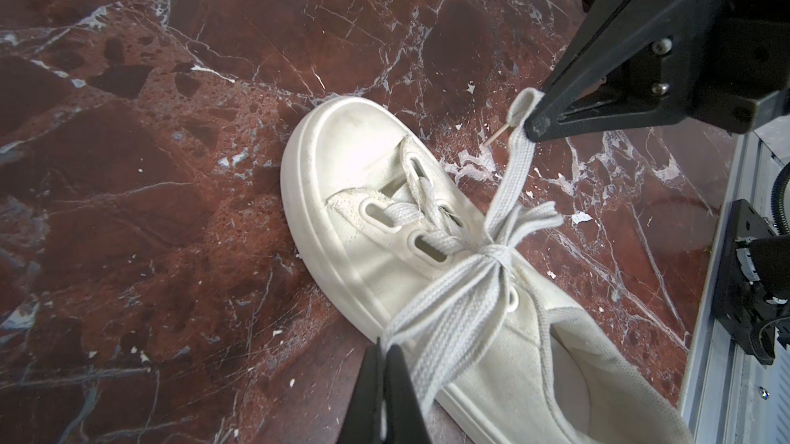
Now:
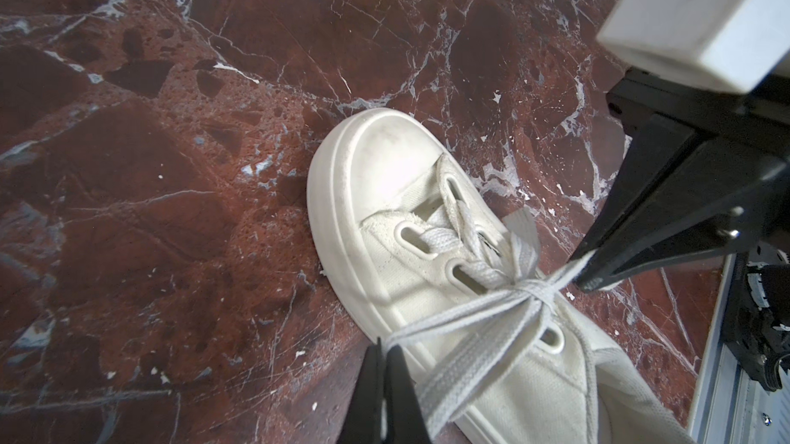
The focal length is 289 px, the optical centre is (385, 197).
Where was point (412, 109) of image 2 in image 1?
[386, 101]
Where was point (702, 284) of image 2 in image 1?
[690, 261]
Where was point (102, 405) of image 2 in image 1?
[83, 382]
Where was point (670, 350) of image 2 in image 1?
[658, 325]
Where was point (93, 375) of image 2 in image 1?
[75, 354]
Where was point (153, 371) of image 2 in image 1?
[133, 350]
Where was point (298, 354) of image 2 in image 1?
[275, 333]
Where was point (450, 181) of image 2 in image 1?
[413, 160]
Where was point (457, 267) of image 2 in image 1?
[419, 237]
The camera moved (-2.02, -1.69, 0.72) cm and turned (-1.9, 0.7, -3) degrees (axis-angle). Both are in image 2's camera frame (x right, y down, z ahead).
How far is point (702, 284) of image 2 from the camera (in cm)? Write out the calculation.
In image 1: (690, 261)
Lens distortion: small
Without the rotation = (690, 261) rotated by (1.9, -0.7, 3) degrees = (677, 266)
Disparity in x = 677 - 702 = -25 px
Pixels from centre = 677 - 385 = 292 px
Depth = (focal length * move right - pixels from centre * move ahead) / disparity = (289 * (-2.02) - 292 * 0.72) / (-25) = (-583.78 - 210.24) / (-25) = -794.02 / (-25) = 31.8 cm
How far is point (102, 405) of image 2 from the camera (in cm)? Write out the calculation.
In image 1: (83, 382)
Lens distortion: small, but non-square pixels can throw off triangulation
Depth ≈ 12.4 cm
